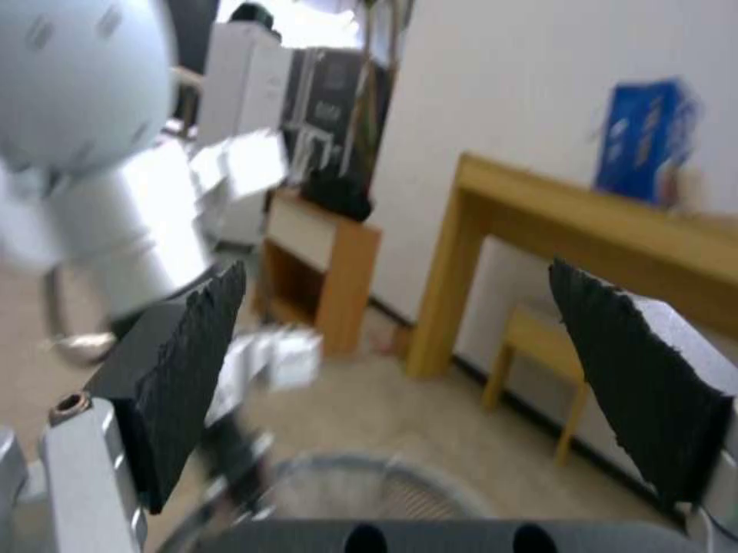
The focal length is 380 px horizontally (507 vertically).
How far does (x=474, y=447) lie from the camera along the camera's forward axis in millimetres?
1336

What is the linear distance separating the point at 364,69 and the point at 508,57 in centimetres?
130.6

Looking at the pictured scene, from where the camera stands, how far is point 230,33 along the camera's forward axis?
84.68 inches

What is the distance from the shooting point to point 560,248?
155.5 centimetres

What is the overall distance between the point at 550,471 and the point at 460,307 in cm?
66.1

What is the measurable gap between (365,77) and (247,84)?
1.058 m

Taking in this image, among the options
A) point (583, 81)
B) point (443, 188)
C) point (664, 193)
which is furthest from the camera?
point (443, 188)

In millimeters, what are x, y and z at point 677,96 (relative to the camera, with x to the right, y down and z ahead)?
(933, -409, 1132)

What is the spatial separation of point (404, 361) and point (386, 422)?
0.519 metres

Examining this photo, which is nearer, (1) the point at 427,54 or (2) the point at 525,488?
(2) the point at 525,488

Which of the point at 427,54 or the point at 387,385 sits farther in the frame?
the point at 427,54

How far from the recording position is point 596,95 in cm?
153.2

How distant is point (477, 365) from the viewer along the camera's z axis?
6.115 feet

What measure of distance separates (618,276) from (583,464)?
568mm

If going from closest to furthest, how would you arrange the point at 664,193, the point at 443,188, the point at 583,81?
the point at 664,193
the point at 583,81
the point at 443,188

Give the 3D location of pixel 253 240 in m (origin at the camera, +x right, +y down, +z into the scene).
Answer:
(-0.752, -0.169, 2.400)

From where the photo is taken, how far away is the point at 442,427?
137.4cm

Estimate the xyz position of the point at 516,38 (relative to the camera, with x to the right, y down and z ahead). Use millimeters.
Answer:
(700, -851, 1782)

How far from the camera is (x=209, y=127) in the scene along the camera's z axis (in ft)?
7.620

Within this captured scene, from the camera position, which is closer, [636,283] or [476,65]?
[636,283]

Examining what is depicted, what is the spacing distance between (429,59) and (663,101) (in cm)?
128.0

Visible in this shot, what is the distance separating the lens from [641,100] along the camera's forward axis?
1180 mm

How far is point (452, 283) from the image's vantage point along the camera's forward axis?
168.9cm
